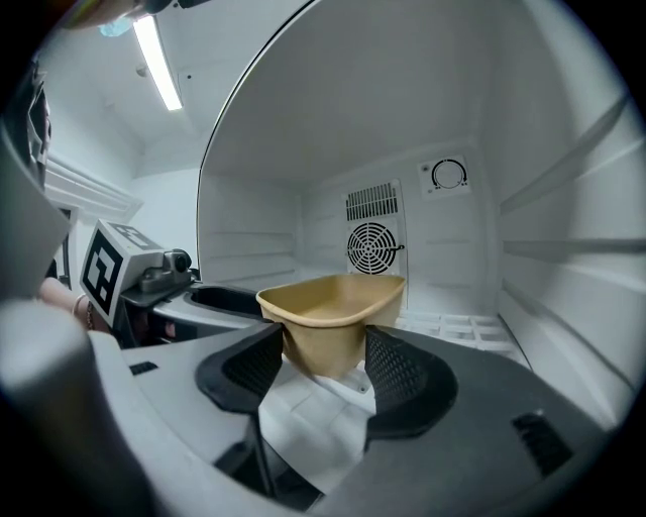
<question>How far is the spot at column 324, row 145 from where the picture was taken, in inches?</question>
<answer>~6.7 inches.</answer>
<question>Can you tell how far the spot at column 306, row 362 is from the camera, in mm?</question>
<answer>~90 millimeters.</answer>
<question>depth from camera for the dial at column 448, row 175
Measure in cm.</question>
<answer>~15.3 centimeters.</answer>
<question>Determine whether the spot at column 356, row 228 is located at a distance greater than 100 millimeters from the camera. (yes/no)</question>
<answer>Yes.</answer>
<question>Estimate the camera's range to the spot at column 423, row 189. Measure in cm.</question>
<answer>~17.8 centimeters.</answer>
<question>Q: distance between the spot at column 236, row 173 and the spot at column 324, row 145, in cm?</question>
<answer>~15.1 centimeters.</answer>
